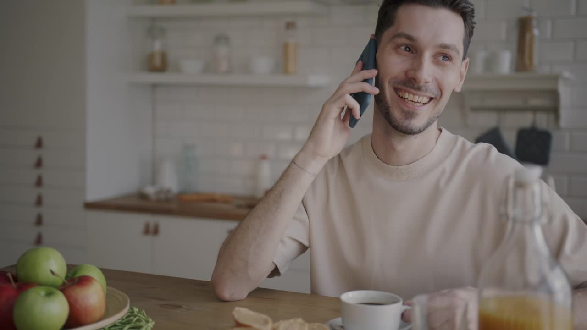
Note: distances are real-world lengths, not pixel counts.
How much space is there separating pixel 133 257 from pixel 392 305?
2.80 metres

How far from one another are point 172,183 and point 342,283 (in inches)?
97.3

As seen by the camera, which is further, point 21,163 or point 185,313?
point 21,163

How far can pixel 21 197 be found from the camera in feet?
12.7

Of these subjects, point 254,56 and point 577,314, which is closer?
point 577,314

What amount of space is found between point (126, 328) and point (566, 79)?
2820 millimetres

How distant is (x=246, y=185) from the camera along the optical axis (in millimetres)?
4078

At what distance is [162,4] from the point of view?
13.0 feet

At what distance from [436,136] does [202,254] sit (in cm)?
205

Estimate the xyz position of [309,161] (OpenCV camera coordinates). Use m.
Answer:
(0.05, -0.01, 1.71)

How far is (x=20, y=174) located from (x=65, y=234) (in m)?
0.48

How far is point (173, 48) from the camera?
13.8 ft

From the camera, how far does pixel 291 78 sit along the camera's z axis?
3641 mm

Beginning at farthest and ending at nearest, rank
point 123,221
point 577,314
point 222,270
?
point 123,221
point 222,270
point 577,314

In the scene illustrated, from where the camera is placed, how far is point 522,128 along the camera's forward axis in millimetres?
3406

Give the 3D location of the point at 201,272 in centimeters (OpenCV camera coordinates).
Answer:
(-54, 63, 359)

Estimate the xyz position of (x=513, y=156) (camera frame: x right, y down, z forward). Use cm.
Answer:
(118, -4, 329)

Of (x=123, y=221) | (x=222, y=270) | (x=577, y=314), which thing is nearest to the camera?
(x=577, y=314)

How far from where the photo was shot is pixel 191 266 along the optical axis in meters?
3.60

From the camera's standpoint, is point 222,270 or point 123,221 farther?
point 123,221

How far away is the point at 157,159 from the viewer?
4.28m

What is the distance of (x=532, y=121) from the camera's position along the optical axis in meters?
3.41

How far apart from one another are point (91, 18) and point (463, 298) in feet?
10.6
